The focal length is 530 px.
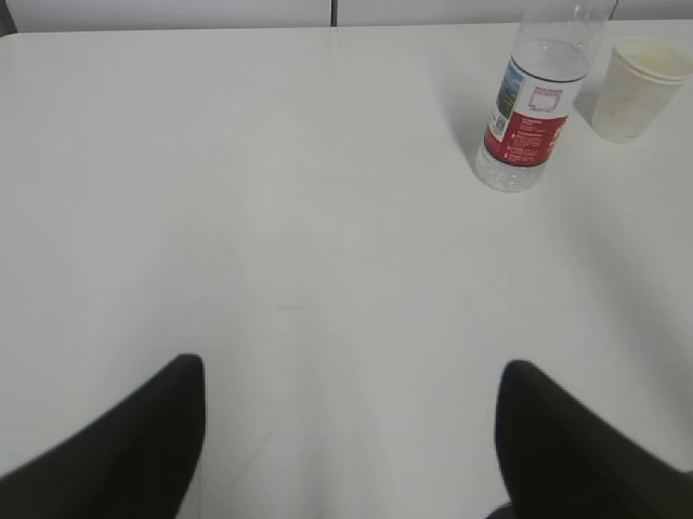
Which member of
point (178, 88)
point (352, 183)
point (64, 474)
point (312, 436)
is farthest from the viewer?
point (178, 88)

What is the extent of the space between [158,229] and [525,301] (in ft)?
0.970

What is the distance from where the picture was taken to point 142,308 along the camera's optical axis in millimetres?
384

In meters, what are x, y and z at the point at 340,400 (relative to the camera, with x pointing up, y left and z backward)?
(-0.103, 0.004, -0.344)

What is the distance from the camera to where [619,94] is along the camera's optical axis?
519mm

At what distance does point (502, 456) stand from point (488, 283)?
310 mm

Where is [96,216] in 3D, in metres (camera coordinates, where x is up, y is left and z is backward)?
(0.020, 0.205, -0.440)

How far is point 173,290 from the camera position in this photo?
39.5 cm

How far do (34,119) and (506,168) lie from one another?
1.475 feet

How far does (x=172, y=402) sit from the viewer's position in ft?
0.320

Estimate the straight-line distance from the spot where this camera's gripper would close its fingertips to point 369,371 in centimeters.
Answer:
24.6

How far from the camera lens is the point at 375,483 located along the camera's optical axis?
0.311 metres

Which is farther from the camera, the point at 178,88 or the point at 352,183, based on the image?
the point at 178,88

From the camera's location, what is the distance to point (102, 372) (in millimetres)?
349

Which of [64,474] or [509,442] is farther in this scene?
[509,442]

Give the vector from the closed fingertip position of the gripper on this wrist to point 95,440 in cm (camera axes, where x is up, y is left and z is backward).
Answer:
(0.1, 4.1, 3.8)

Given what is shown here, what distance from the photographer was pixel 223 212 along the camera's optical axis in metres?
0.453

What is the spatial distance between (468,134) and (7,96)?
47.1cm

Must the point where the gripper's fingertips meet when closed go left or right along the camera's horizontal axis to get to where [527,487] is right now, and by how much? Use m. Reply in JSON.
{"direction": "right", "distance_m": 0.033}

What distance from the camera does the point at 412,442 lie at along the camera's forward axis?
1.077ft

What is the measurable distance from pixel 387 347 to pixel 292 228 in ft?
0.440

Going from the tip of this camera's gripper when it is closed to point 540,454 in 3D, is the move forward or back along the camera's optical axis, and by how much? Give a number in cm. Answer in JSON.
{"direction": "back", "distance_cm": 2.3}

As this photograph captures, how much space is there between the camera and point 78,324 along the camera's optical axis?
372 mm

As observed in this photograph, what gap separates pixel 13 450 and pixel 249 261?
191 millimetres

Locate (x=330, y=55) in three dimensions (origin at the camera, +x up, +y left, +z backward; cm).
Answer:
(22.2, 1.9, -63.7)

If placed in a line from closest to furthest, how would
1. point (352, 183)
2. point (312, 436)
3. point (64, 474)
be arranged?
point (64, 474), point (312, 436), point (352, 183)

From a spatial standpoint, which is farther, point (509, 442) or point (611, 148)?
point (611, 148)
